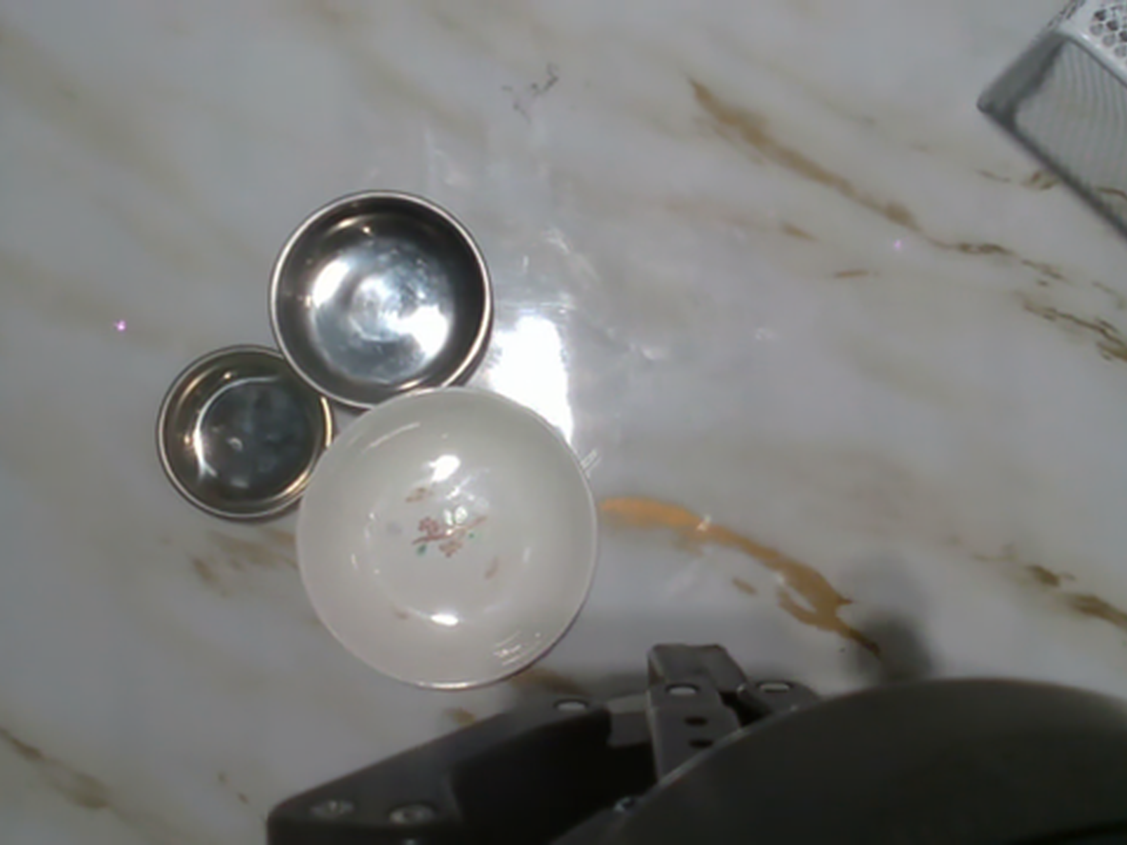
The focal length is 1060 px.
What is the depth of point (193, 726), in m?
0.374
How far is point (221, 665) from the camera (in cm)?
37.5
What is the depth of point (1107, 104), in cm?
38.0
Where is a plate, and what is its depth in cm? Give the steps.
Position in the image: (449, 512)
Opposite edges: (299, 537), (595, 537)
Size in pixels = 595 − 299 = 296 px
Physical size ≈ 10.3 cm
Distance = focal length × physical size ÷ size in pixels = 1060 × 10.3 ÷ 296 = 36.9 cm
